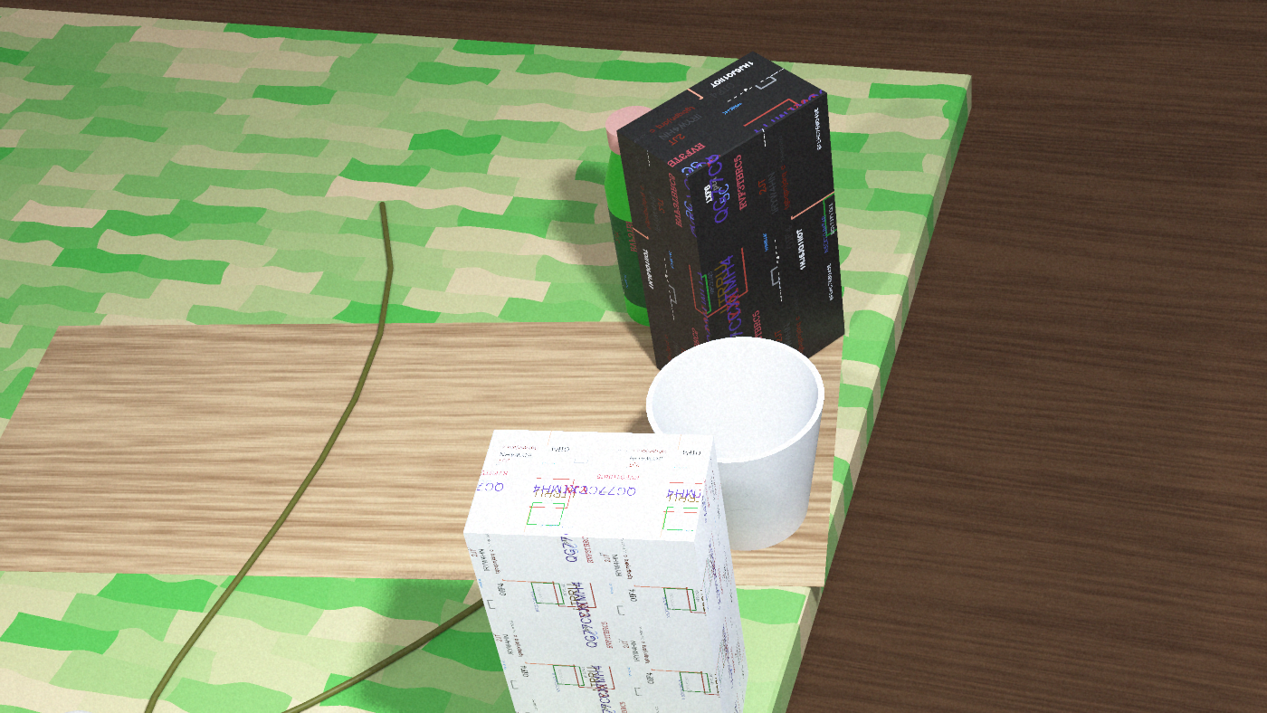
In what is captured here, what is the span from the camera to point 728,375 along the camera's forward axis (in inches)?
38.99

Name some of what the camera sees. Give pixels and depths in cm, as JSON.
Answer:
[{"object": "box", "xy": [736, 212], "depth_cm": 97.4}]

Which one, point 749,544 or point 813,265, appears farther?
point 813,265

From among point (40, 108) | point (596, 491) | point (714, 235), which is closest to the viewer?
point (596, 491)

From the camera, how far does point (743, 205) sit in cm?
97.6

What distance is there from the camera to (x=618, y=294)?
1144 mm

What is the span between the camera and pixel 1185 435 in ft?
6.026

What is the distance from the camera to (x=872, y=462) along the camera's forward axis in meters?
1.865

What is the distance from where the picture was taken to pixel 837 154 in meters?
1.217

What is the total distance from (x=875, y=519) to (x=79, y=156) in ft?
2.780

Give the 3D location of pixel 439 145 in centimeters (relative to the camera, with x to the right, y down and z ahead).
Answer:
(-13.4, -14.5, 128.4)

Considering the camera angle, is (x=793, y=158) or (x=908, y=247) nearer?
(x=793, y=158)

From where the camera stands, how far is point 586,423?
106.5cm

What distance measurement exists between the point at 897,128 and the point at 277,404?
442 millimetres

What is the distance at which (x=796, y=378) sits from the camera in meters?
0.971

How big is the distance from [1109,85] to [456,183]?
1252 millimetres

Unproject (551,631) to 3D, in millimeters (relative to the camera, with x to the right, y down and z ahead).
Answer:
(-36, 121, 823)

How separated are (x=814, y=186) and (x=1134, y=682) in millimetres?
809
